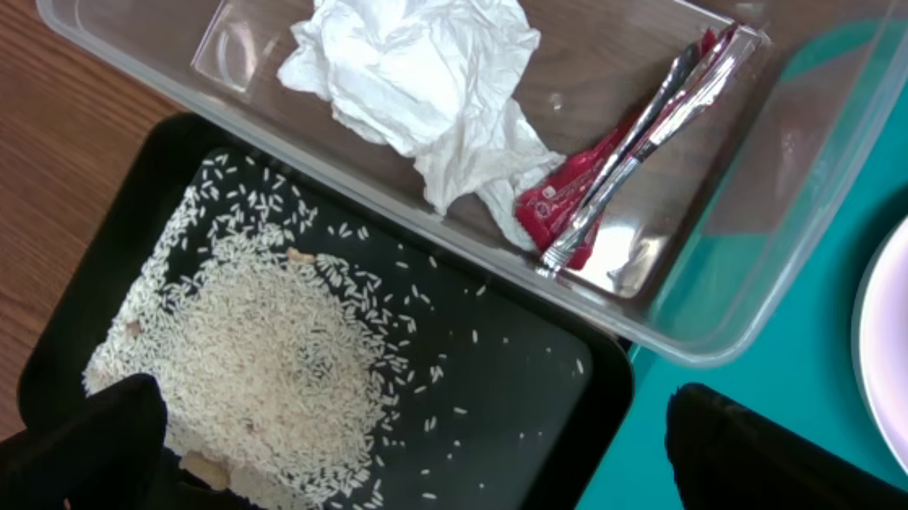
The black tray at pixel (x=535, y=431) is on the left or the right of the end effector?
right

Wrist camera view: which way, up or down, to aim the gripper at the black tray?
down

How far does the TCP still need to travel forward to reach the level of the black tray (cm)? Round it. Number only.
13

Suppose you drive the end effector forward by 9 cm. Would you still come up short of the white paper tissue? True or false?
true

